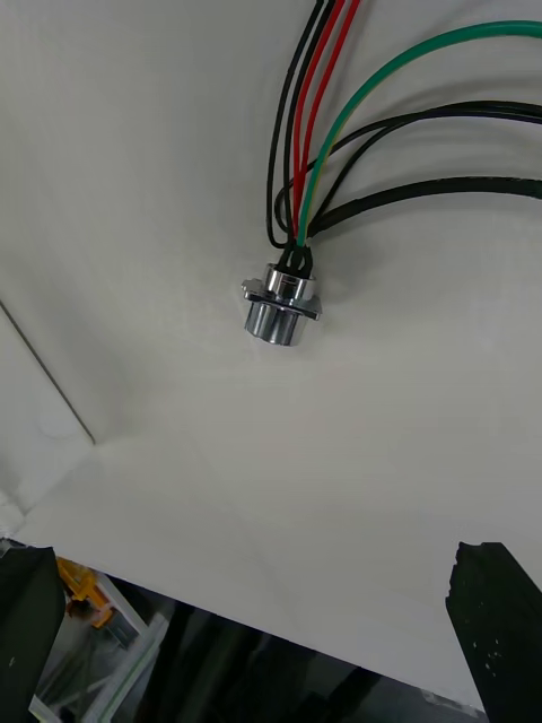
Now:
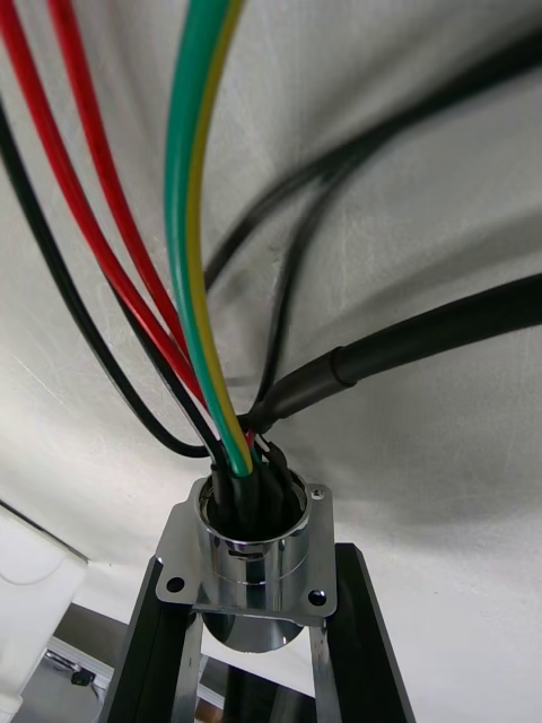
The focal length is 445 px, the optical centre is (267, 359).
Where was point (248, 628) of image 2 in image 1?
[263, 326]
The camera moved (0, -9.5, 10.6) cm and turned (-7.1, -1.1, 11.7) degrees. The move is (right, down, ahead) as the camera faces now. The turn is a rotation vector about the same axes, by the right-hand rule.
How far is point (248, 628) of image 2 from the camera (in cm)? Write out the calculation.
Match in image 1: (263, 326)
Lens distortion: small
Without the rotation = (263, 326) rotated by (7.1, 1.1, -11.7) degrees = (259, 271)
Disparity in y = 271 - 628 = -357 px
Pixels from centre = 271 - 359 = -88 px
Depth = (focal length * move down - pixels from centre * move ahead) / disparity = (445 * (-9.5) - (-88) * 10.6) / (-357) = (-4227.5 - (-932.8)) / (-357) = -3294.7 / (-357) = 9.2 cm
